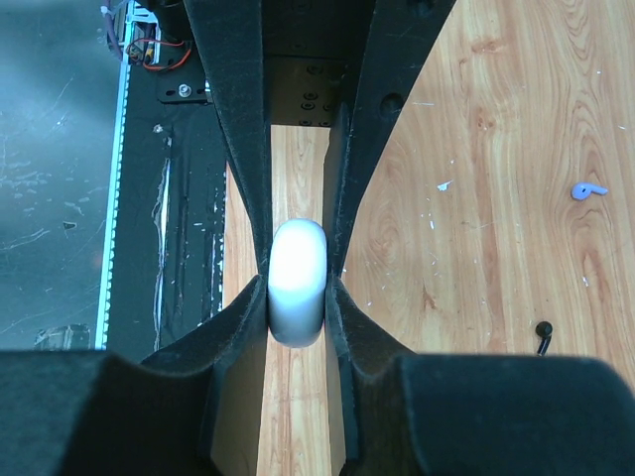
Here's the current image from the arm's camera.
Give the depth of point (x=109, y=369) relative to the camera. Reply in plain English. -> The camera sees point (x=109, y=369) at a depth of 3.8 centimetres.
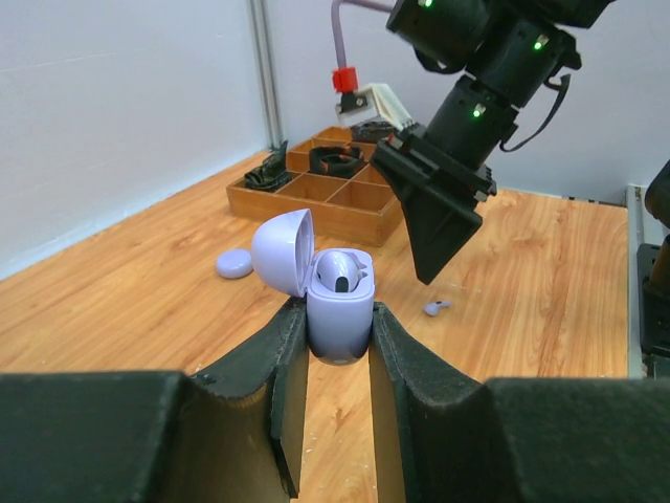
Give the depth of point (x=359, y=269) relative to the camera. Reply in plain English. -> The camera sees point (x=359, y=269) at a depth of 13.4 centimetres.
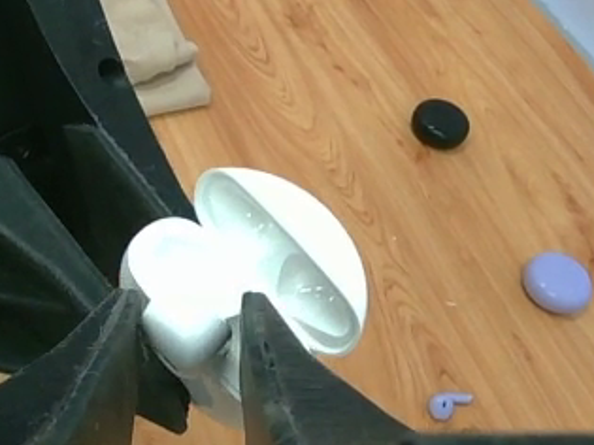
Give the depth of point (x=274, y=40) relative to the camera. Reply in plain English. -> The camera sees point (x=274, y=40) at a depth of 67.5 centimetres.
